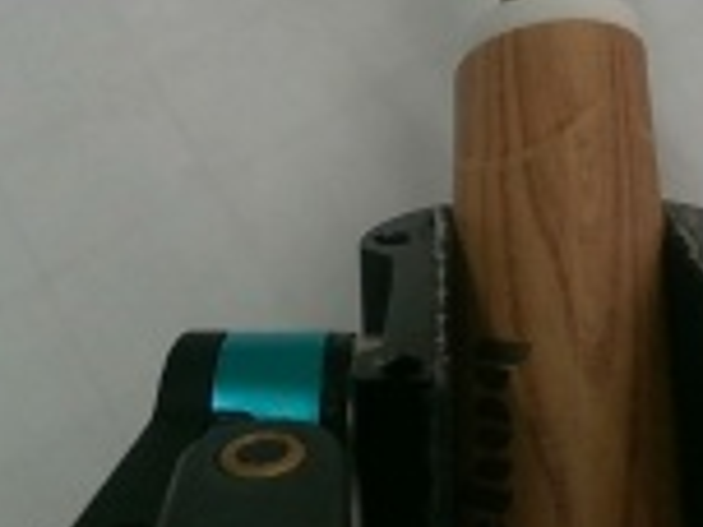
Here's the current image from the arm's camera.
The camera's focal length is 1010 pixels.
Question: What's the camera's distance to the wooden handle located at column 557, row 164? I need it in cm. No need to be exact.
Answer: About 8 centimetres.

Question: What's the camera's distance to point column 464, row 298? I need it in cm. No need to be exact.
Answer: About 8 centimetres.

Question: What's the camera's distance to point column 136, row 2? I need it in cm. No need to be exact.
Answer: About 14 centimetres.

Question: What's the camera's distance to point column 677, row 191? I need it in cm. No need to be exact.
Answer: About 12 centimetres.

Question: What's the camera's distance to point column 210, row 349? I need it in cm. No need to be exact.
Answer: About 8 centimetres.

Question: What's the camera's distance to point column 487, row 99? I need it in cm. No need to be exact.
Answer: About 9 centimetres.

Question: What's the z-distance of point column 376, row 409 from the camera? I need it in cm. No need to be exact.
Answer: About 7 centimetres.

